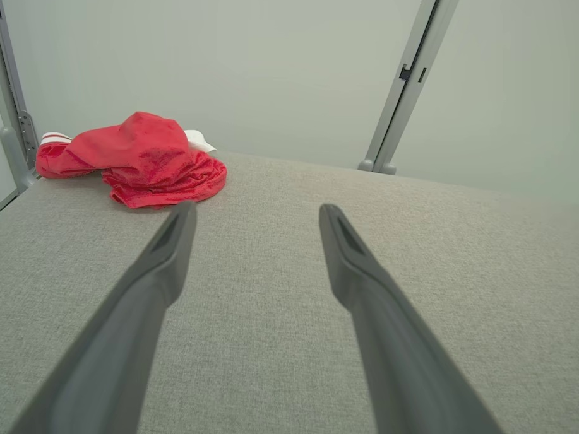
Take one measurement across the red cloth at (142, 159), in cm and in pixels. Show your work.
True span ≈ 23.2 cm
Edges: (36, 168), (207, 154)
Span in the image = sqrt((207 - 36)^2 + (168 - 154)^2) = 172 px
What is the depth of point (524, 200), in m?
0.519
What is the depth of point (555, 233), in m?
0.424
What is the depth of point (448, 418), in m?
0.049
